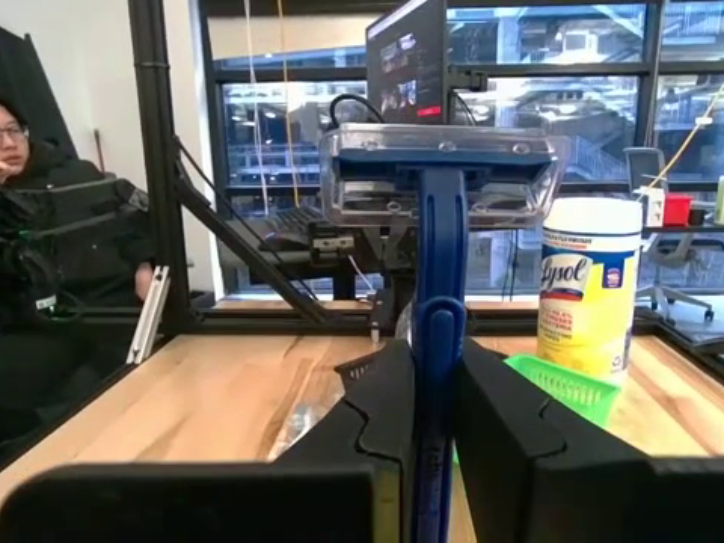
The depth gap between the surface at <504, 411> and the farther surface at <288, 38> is 3.34 meters.
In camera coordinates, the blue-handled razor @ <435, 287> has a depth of 0.09 meters.
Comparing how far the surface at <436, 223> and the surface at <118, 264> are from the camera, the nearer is the surface at <436, 223>.
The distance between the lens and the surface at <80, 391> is 1.43 meters.
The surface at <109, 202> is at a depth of 0.93 meters.
